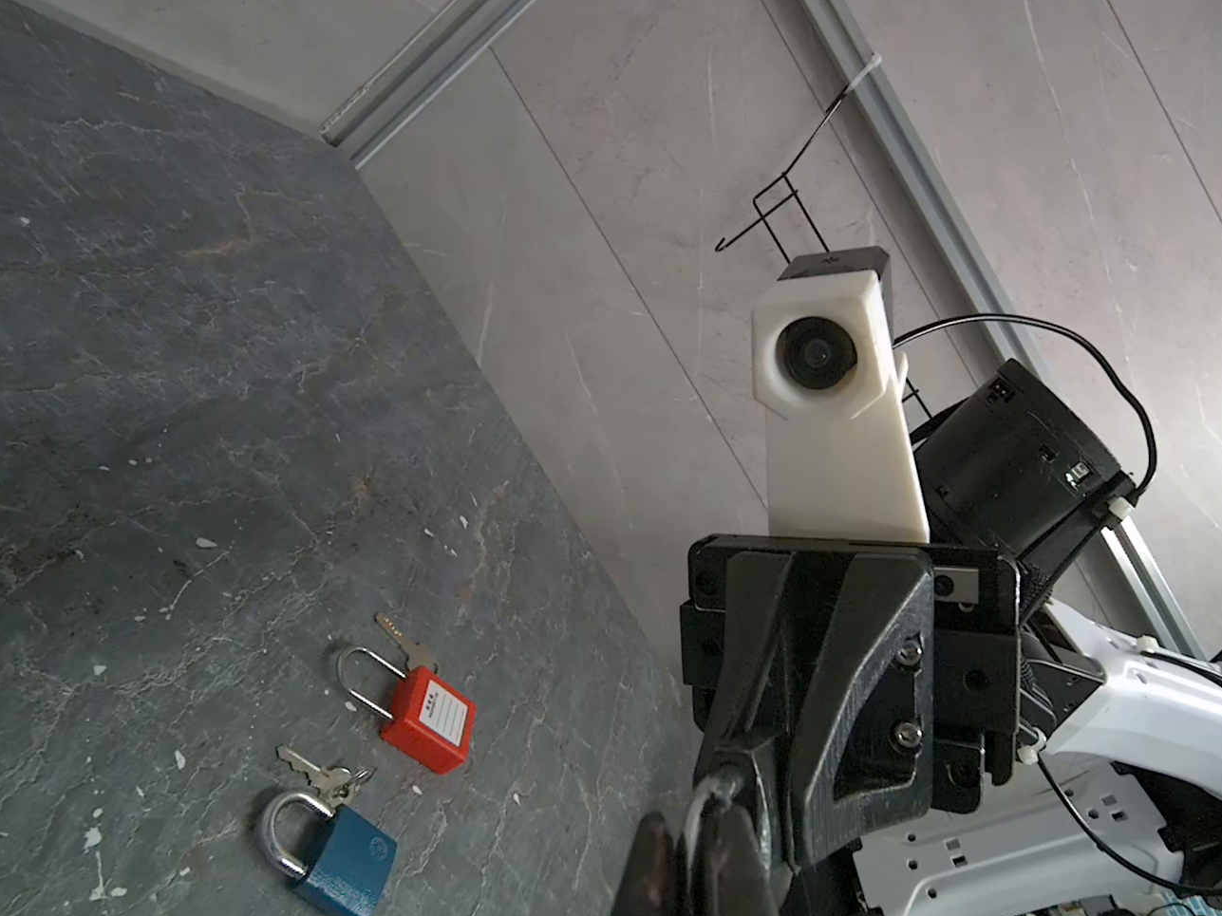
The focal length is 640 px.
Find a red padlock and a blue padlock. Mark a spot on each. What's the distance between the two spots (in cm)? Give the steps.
Red padlock: at (427, 715), depth ≈ 35.9 cm
Blue padlock: at (339, 885), depth ≈ 27.7 cm
Offset across the image ≈ 4.3 cm
Depth offset = 35.9 − 27.7 = 8.2 cm
Total distance = √(offset across the image² + depth offset²) = √(4.3² + 8.2²) = 9.3 cm
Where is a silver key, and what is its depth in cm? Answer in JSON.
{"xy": [422, 659], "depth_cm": 40.3}
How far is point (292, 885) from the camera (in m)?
0.271
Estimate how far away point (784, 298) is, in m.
0.168
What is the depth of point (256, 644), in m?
0.314
